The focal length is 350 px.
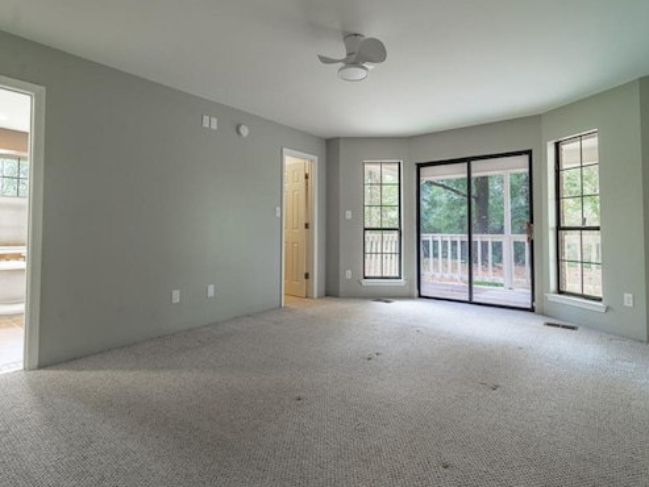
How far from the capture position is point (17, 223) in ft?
16.5

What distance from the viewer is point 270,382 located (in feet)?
7.81

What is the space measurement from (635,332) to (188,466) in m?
3.92

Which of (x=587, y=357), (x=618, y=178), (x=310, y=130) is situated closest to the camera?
(x=587, y=357)

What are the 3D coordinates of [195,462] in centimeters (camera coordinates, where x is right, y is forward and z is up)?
(-56, 155, -97)

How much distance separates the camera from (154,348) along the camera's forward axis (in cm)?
313

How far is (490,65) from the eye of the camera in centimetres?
296

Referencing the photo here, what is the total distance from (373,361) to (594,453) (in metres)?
1.46

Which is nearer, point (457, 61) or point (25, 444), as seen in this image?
point (25, 444)

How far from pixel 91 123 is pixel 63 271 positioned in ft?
4.07

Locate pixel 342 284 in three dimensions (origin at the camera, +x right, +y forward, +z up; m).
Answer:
(0.30, 5.43, -0.65)

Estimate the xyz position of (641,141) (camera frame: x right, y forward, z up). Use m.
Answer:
(2.92, 3.11, 0.94)

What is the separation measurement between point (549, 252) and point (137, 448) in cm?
438

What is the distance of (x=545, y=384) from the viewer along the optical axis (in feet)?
7.43

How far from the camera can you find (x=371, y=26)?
243cm

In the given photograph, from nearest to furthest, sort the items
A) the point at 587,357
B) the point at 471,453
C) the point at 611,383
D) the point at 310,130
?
1. the point at 471,453
2. the point at 611,383
3. the point at 587,357
4. the point at 310,130

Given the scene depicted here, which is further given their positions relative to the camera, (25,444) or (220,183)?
(220,183)

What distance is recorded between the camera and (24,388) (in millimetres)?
2346

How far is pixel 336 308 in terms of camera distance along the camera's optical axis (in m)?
4.63

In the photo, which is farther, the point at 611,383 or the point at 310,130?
the point at 310,130

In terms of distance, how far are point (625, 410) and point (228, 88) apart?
4023mm

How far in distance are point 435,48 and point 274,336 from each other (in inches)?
113

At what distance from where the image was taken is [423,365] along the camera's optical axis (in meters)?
2.65
